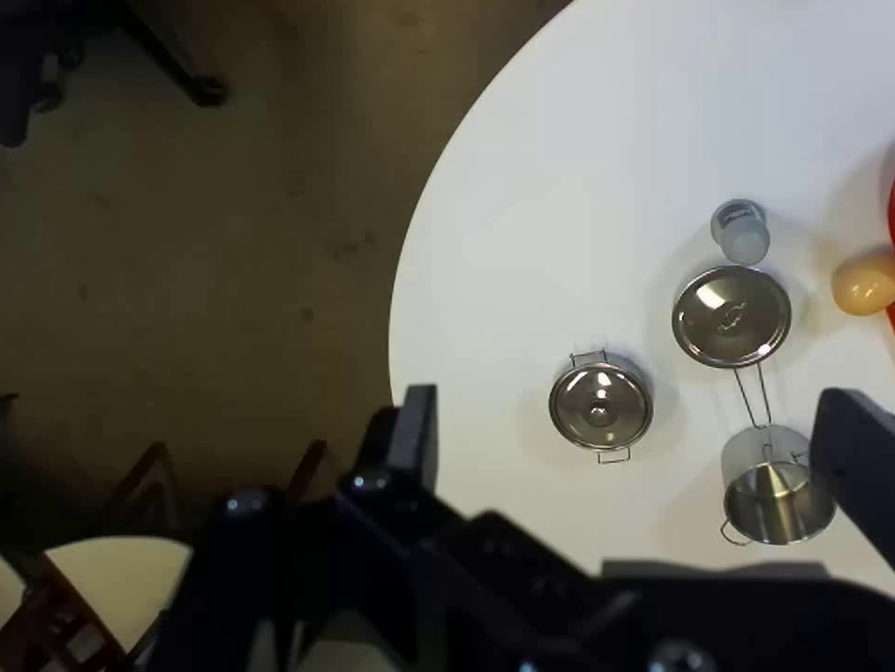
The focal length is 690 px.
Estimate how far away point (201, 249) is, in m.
1.744
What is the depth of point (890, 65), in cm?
52.4
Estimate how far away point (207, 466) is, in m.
2.090
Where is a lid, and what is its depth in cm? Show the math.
Pixel: (732, 312)
Edge pixels: (672, 316), (790, 316)
Apparent size = 790 - 672 = 118 px
True size ≈ 9.9 cm
Depth = focal length · true size / apparent size = 690 · 9.9 / 118 = 57.9 cm
